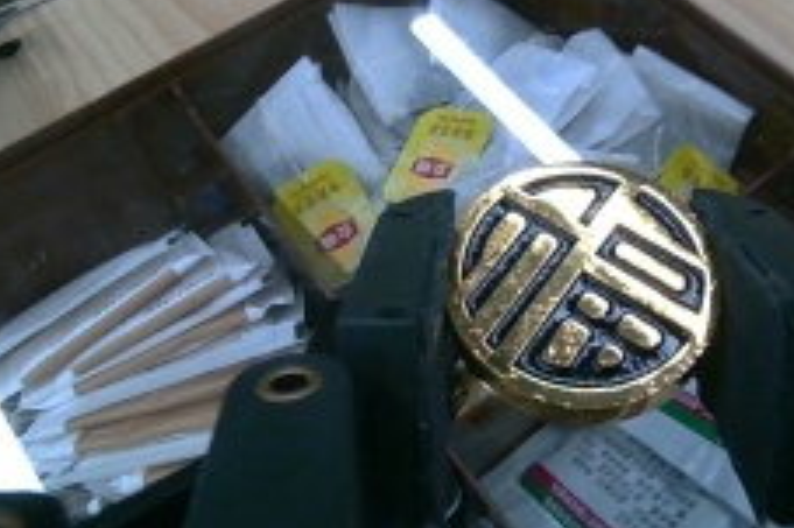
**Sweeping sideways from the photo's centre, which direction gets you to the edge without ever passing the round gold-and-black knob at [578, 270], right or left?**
left

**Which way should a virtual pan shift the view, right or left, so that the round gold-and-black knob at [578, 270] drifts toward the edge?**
left

